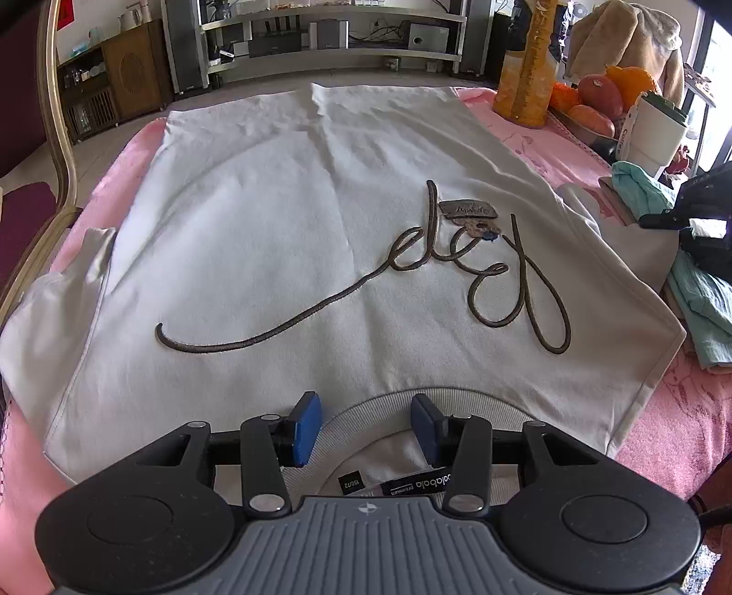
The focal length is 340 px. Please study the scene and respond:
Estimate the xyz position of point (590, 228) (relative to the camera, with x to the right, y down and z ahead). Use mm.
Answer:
(201, -88, 258)

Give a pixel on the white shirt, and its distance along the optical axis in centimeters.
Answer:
[274,229], 25.8 centimeters

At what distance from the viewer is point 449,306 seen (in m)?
0.220

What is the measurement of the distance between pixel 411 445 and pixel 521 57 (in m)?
0.529

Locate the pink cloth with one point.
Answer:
(677, 412)

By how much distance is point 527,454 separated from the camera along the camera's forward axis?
0.080 m

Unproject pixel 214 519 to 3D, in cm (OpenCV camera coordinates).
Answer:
(-3.0, 3.7, 5.1)

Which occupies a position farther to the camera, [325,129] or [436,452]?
[325,129]

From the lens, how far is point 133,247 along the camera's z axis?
0.243m

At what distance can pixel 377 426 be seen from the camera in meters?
0.172

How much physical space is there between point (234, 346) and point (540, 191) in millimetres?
320

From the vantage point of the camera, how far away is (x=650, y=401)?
0.180 metres

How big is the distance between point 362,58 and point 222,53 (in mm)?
895

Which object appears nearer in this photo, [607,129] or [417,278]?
[417,278]

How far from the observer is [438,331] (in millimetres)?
209

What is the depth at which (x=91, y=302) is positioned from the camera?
202 mm

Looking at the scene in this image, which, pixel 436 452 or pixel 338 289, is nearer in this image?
pixel 436 452

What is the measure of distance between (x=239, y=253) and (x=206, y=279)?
0.033 meters

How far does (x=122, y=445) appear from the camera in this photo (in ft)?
0.501
